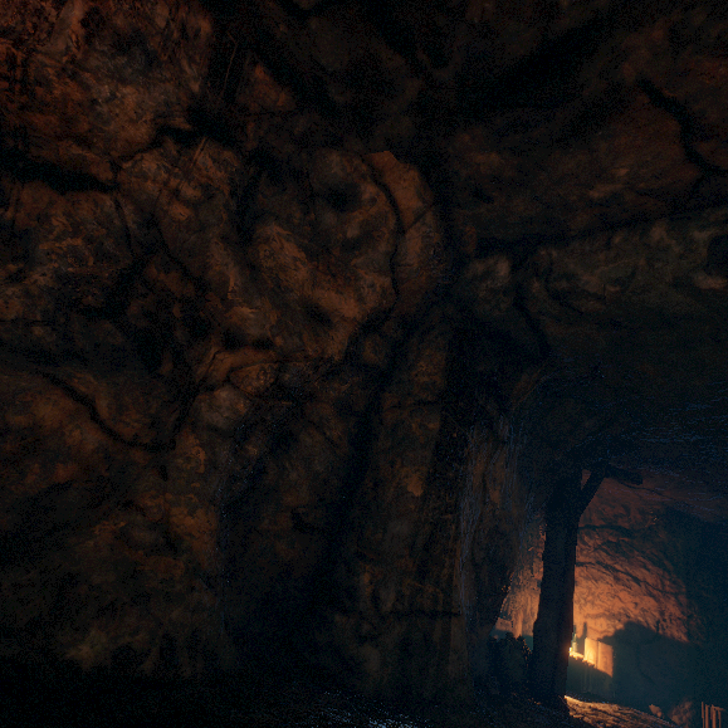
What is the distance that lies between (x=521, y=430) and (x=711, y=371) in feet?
8.94

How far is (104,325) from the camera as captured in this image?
424 centimetres

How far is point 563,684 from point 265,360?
731 cm

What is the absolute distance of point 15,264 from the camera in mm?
3691

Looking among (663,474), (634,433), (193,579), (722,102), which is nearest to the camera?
(193,579)

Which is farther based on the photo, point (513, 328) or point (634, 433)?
point (634, 433)

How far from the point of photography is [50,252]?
12.3ft

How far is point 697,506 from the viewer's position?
959cm

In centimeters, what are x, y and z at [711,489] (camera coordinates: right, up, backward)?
(711, -257, -834)

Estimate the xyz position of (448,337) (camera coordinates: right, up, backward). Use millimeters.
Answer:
(1150, 363, -5485)

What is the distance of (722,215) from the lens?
409cm

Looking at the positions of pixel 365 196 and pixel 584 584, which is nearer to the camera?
pixel 365 196

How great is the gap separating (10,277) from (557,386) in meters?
7.26

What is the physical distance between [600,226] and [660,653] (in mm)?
10733

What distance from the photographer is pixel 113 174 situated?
360 cm

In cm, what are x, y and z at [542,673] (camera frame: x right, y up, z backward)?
(294, -509, -671)

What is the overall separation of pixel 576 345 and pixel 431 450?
2590 millimetres

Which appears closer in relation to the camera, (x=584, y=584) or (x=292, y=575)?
(x=292, y=575)

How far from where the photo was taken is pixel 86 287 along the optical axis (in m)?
4.03

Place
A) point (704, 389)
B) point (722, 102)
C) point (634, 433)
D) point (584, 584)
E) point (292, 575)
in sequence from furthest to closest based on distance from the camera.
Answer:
1. point (584, 584)
2. point (634, 433)
3. point (704, 389)
4. point (292, 575)
5. point (722, 102)

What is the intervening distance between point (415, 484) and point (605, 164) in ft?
12.8

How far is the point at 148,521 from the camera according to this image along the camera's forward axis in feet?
10.1

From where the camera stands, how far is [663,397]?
604cm
